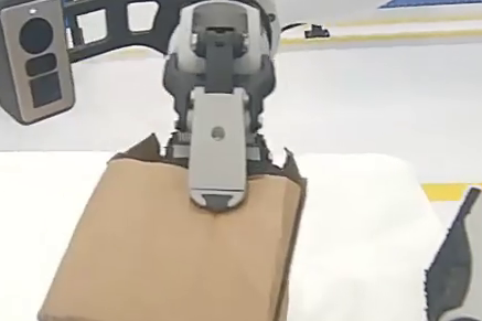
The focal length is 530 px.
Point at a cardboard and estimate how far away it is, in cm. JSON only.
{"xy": [164, 308], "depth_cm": 16.4}
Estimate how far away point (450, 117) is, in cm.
207.4
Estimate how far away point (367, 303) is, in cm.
44.7
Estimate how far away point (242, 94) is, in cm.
21.2
